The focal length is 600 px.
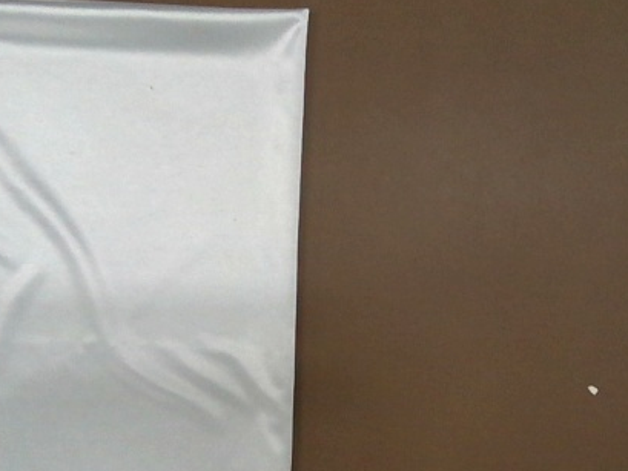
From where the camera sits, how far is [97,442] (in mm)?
604

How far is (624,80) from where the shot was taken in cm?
55.9

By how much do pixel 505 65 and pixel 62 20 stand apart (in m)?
0.42

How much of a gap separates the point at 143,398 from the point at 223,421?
84 millimetres

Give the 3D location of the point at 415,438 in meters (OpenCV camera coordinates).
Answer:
(0.102, 0.204, 0.579)

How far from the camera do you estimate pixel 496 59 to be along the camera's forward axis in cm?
56.9

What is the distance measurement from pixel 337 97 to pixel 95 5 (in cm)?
24.4

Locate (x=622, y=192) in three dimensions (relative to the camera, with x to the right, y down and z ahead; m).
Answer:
(0.299, -0.042, 0.560)

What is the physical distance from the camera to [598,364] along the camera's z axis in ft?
1.85

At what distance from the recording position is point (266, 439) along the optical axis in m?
0.59

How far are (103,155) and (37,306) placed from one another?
16.4 cm

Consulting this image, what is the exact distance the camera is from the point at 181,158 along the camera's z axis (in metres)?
0.59

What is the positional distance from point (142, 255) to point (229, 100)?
173 mm

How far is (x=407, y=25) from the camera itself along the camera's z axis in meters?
0.57

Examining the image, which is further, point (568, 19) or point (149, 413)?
point (149, 413)

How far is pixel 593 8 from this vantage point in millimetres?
561

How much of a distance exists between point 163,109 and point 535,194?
367 millimetres

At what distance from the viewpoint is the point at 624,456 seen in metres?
0.56

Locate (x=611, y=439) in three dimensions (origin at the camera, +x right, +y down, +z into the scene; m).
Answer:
(0.300, 0.205, 0.562)
